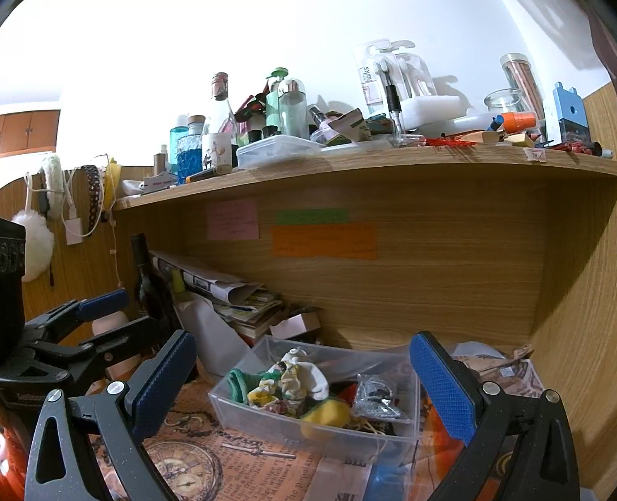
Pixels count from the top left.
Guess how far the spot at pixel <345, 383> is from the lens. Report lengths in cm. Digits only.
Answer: 35.0
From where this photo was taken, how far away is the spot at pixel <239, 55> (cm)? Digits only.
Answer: 47.2
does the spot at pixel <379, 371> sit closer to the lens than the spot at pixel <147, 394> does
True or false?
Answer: false
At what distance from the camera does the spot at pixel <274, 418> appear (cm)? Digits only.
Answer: 24.5
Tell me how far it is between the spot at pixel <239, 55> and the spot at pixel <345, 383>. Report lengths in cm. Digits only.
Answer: 72.6
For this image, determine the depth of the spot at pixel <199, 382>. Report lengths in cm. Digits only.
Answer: 39.9
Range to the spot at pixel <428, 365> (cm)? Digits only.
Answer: 8.4
